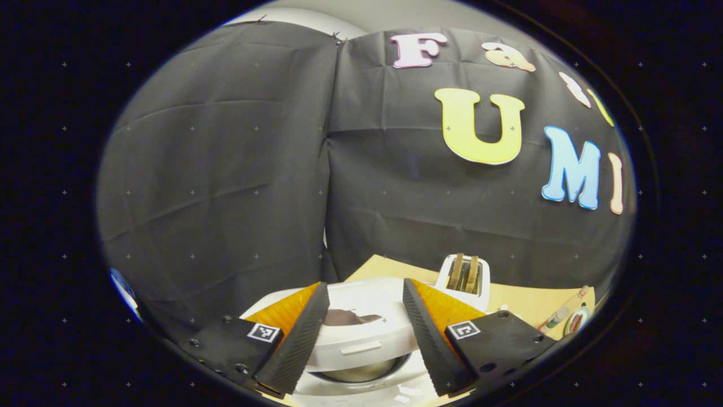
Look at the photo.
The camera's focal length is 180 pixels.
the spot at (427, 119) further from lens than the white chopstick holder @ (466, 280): yes
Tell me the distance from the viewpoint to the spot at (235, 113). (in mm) 468 mm
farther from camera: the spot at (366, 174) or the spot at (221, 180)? the spot at (366, 174)
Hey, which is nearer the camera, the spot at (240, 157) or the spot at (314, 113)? the spot at (240, 157)
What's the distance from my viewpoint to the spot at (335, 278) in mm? 992 mm
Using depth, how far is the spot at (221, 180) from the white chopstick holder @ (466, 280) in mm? 829 mm
